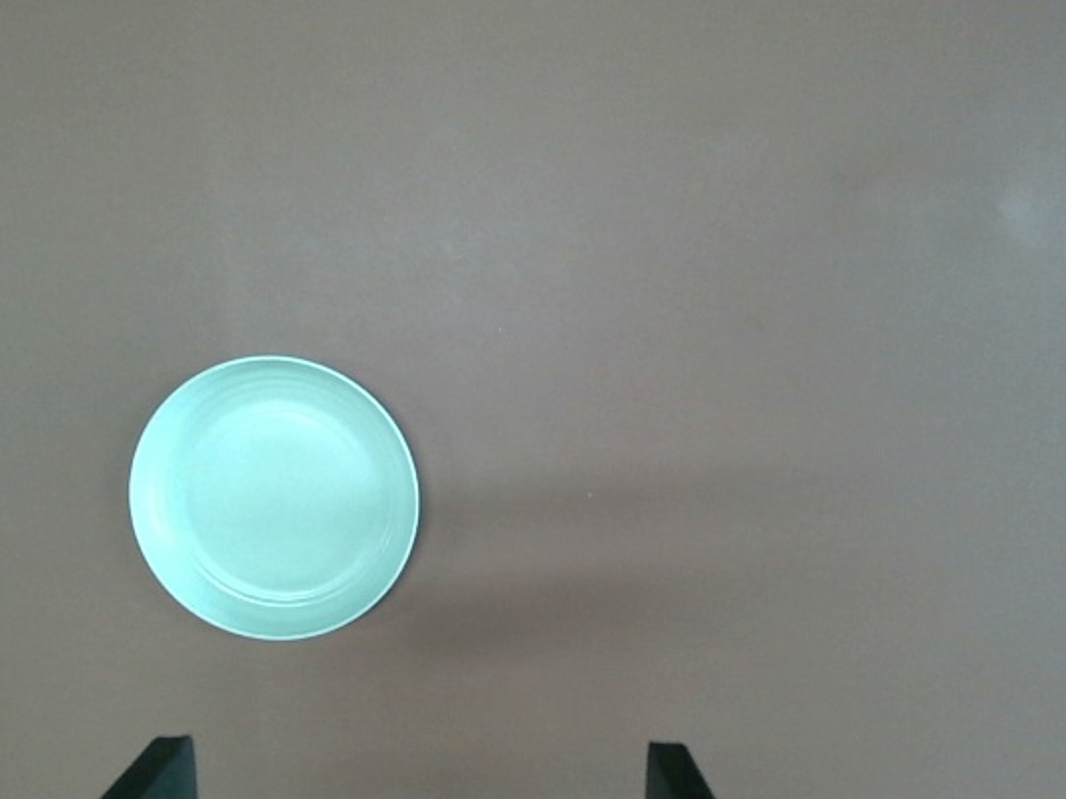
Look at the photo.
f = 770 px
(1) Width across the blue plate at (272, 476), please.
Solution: 20.0 cm
